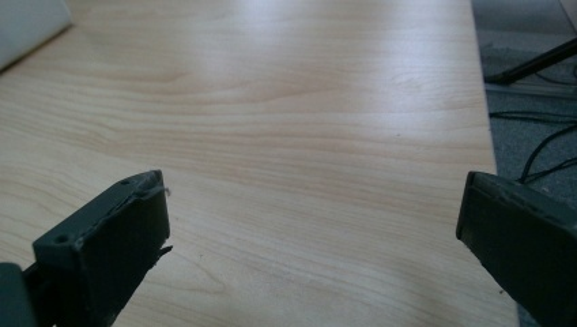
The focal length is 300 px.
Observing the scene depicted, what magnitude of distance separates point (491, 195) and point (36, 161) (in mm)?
221

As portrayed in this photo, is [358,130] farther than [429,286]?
Yes

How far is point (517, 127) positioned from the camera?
1052 millimetres

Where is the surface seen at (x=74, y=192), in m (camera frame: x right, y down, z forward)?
(-0.111, 0.015, 0.153)

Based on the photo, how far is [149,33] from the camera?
10.68 inches

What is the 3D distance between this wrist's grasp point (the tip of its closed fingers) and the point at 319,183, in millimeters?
30

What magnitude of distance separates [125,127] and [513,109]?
1346mm

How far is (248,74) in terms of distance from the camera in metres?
0.210

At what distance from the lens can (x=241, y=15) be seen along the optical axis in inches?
10.88

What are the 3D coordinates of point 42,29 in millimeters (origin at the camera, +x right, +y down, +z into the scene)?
(-224, -122, 269)

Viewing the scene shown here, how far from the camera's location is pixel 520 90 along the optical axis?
3.852 ft

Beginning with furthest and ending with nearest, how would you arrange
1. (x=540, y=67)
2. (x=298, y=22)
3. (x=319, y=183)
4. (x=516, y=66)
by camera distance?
(x=516, y=66)
(x=540, y=67)
(x=298, y=22)
(x=319, y=183)

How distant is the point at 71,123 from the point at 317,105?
0.525 ft

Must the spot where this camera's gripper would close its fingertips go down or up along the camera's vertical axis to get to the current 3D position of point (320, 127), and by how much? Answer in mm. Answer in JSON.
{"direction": "up", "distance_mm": 27}

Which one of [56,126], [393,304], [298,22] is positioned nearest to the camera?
[393,304]

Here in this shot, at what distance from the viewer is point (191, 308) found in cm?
11.0

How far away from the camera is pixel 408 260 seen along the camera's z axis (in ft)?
0.373

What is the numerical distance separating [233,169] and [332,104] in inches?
2.86

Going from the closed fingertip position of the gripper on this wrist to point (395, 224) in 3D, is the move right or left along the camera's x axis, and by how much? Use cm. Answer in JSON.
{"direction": "right", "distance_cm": 3.6}

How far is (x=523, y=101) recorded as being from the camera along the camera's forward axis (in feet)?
3.724

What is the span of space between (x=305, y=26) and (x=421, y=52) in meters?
0.097

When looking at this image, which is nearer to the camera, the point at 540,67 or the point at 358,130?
the point at 358,130

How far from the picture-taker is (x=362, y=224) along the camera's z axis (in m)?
0.126

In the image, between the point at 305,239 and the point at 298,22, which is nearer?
the point at 305,239

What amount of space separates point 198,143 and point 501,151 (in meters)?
1.128

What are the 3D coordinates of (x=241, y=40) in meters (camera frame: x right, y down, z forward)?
(-0.038, -0.102, 0.244)

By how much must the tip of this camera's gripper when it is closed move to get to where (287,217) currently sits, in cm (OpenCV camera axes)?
(-0.9, 1.7, 1.9)
